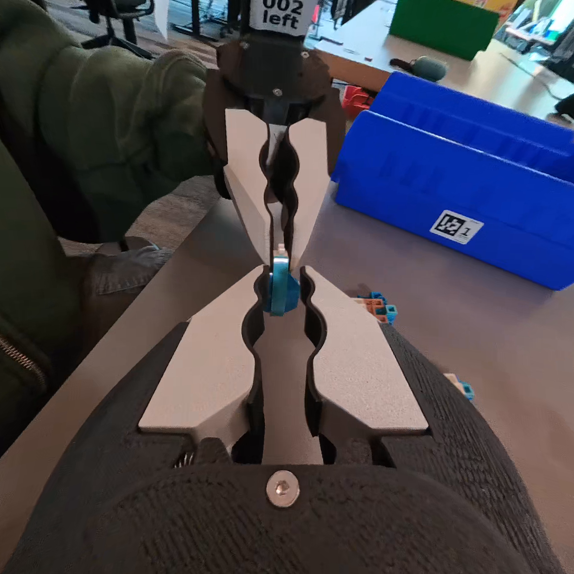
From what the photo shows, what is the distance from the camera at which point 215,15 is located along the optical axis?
410.8cm

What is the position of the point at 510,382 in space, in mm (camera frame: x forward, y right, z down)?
(221, 176, 75)

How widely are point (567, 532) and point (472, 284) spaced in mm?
198

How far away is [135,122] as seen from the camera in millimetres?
269

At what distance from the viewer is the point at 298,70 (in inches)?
7.38

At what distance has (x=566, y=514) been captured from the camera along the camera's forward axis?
167 millimetres

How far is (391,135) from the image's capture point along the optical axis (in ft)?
0.85

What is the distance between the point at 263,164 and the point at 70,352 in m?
0.24

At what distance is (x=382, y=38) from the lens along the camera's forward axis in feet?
2.53

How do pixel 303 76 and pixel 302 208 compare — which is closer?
pixel 302 208

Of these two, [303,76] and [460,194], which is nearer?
[303,76]

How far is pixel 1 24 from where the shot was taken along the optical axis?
8.93 inches

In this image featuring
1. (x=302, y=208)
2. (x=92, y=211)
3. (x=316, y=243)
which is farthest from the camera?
(x=92, y=211)

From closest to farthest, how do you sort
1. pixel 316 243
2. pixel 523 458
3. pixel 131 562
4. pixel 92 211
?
pixel 131 562 < pixel 523 458 < pixel 316 243 < pixel 92 211

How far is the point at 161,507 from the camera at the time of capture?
0.154ft

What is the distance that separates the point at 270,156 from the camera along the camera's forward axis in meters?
0.20

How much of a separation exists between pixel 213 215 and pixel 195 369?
23.1cm

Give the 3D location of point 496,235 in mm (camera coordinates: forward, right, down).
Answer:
(290, 214, -53)

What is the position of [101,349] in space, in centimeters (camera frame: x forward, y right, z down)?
(17.8, -11.8, 4.0)

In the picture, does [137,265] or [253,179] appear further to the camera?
[137,265]

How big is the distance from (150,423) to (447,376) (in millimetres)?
205

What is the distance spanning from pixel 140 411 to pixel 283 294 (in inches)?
3.79

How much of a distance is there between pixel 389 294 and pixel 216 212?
0.19m
